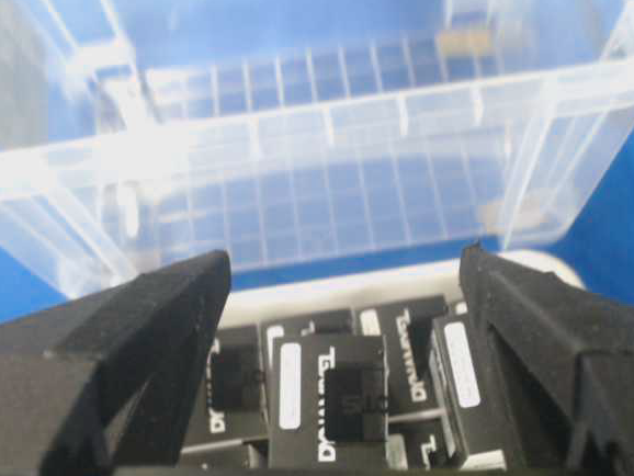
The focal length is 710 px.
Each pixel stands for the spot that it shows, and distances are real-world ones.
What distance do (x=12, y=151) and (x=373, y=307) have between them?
18.0cm

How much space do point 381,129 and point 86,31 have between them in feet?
0.832

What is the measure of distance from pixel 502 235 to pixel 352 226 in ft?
0.292

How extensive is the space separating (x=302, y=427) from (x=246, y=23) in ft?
0.984

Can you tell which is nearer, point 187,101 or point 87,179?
point 87,179

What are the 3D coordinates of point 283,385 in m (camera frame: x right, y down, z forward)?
(-0.014, 0.060, 0.289)

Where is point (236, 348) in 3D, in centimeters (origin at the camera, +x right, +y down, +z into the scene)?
(-4.0, 5.5, 35.4)

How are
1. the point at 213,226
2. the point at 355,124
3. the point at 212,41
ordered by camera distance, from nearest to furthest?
the point at 355,124, the point at 213,226, the point at 212,41

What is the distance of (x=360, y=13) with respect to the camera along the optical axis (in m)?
0.479

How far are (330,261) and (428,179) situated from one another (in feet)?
0.320

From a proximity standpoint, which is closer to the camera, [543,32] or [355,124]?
[355,124]

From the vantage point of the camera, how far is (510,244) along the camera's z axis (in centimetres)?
41.4

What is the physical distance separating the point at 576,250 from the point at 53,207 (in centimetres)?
28.7

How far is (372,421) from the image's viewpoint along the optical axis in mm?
281

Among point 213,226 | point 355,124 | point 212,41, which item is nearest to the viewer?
point 355,124

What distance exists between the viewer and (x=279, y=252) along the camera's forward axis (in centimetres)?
41.1

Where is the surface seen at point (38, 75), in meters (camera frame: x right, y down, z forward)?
(-0.156, -0.092, 0.404)

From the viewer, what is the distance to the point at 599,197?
1.407 feet

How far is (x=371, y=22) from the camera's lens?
48.3 cm

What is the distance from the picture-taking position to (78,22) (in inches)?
17.48

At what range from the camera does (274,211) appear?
36.6 centimetres

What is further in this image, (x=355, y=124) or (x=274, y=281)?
(x=274, y=281)

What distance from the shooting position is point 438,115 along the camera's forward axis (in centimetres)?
28.5
